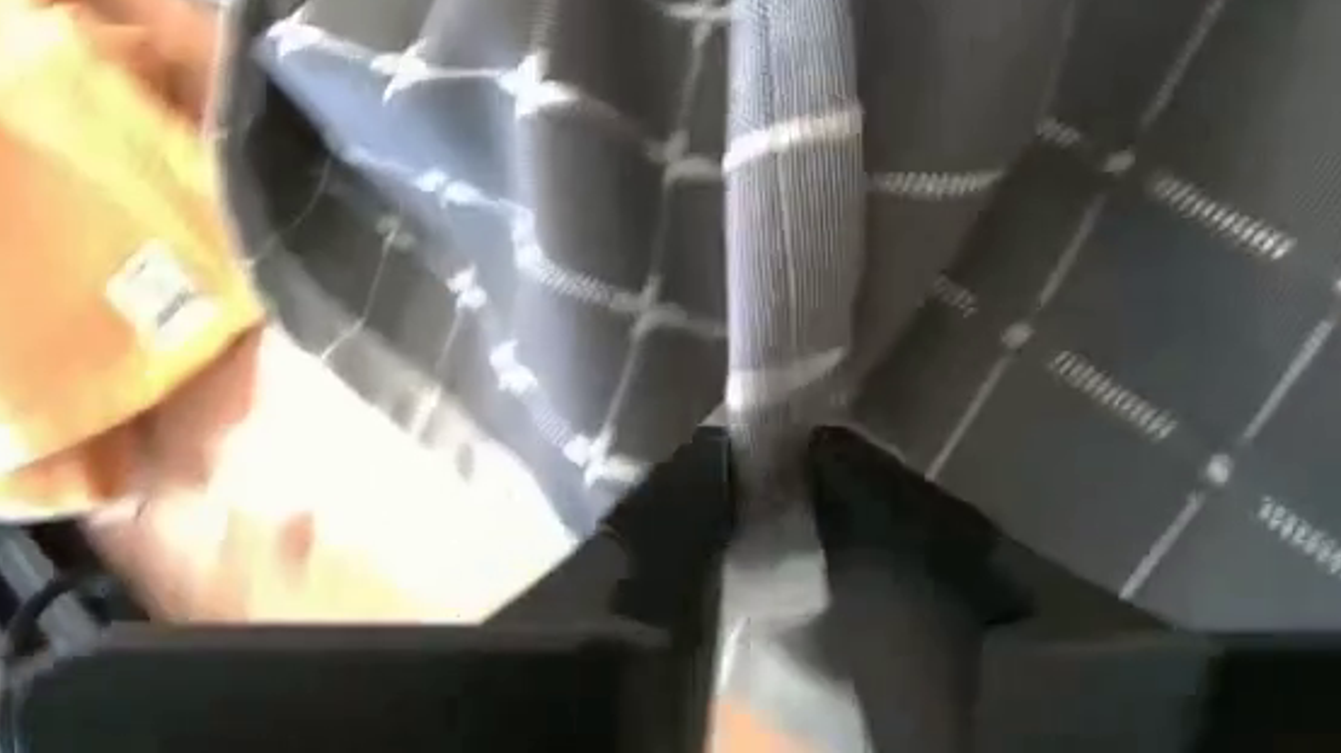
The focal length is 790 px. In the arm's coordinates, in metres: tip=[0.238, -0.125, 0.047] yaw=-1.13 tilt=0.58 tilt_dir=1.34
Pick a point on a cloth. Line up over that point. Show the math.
Cloth: at (88, 301)
Spot straight below the gripper: (771, 461)
Gap right in the image ≈ -0.259 m
Gap up in the image ≈ 0.029 m
Image right, in the arm's axes = (cos(yaw), sin(yaw)) = (cos(-1.13), sin(-1.13)) = (0.427, -0.904)
Image up, in the arm's axes = (-sin(yaw), cos(yaw)) = (0.904, 0.427)
Move = gap right × image right + gap up × image up = -0.259 × (0.427, -0.904) + 0.029 × (0.904, 0.427) = (-0.084, 0.247) m
Target = tip + move = (0.238, -0.125) + (-0.084, 0.247) = (0.154, 0.122) m
Length of the move = √((-0.084)² + 0.247²) = 0.261 m
Lined up already (within 0.02 m)? 0.261 ≥ 0.02, so no
